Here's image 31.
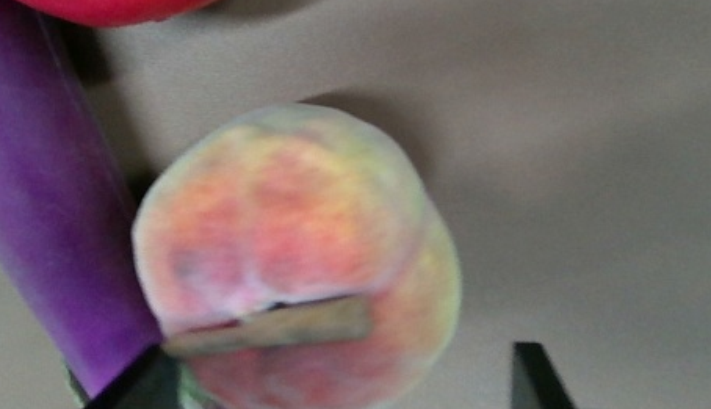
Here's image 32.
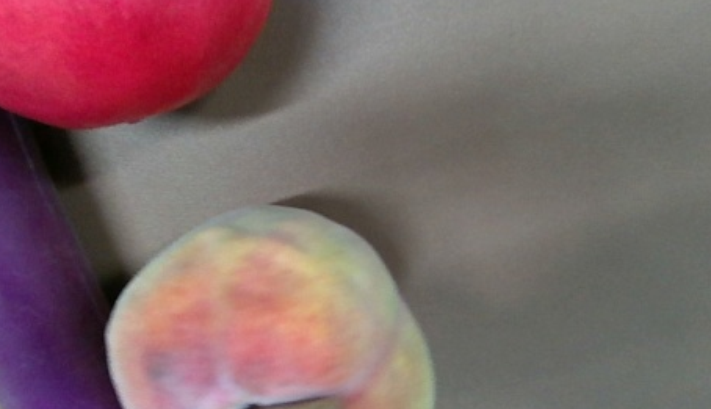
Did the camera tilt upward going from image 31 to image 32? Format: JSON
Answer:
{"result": "yes"}
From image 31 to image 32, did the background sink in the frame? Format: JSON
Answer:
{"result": "yes"}
